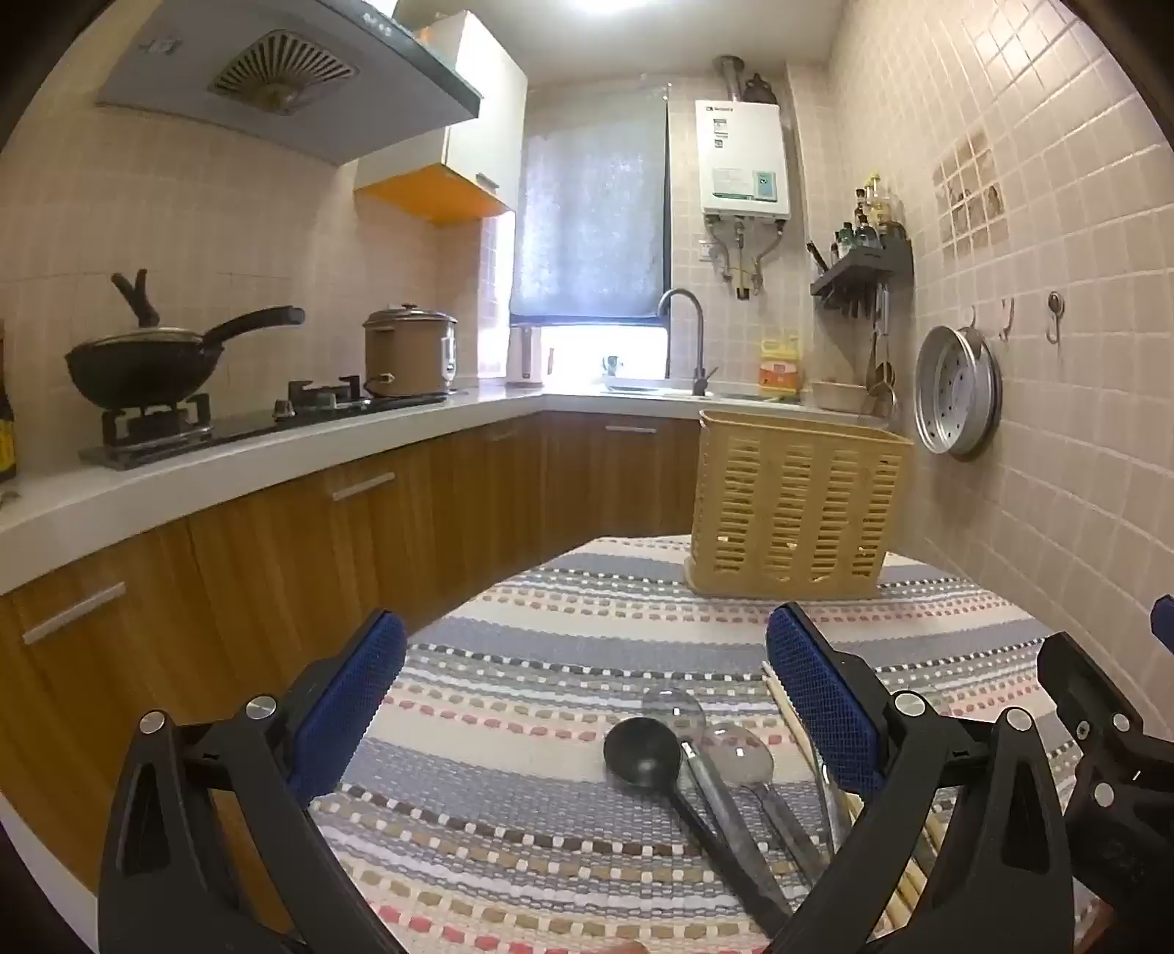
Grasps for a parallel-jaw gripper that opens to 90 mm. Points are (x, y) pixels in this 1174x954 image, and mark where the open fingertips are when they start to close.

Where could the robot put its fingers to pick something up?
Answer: [[635, 702], [658, 834]]

